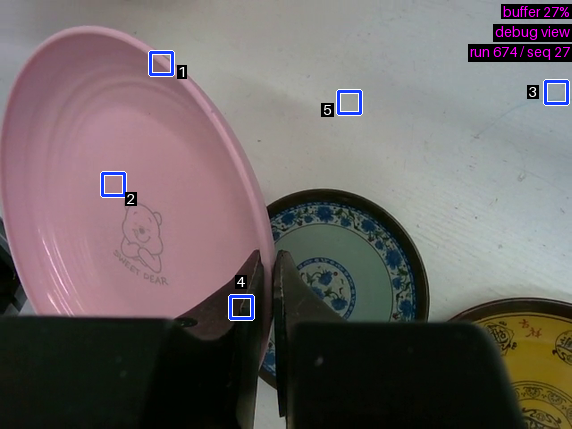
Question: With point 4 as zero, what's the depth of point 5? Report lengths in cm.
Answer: 19.6

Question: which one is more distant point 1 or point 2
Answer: point 2

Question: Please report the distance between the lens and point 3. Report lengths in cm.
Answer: 23.2

